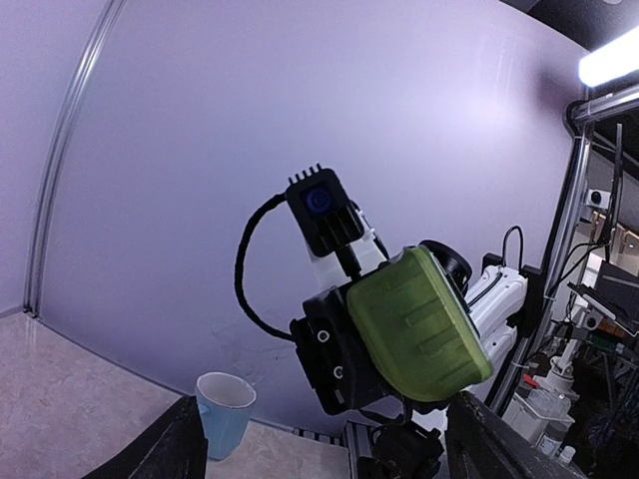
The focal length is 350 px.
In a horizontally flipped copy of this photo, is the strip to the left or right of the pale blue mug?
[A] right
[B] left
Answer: B
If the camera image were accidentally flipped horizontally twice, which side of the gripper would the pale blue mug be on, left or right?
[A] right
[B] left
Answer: B
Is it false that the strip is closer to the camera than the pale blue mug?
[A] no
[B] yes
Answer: A
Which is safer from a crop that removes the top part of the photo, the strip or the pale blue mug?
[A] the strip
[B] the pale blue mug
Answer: B
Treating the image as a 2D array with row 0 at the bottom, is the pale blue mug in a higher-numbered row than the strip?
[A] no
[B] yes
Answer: A
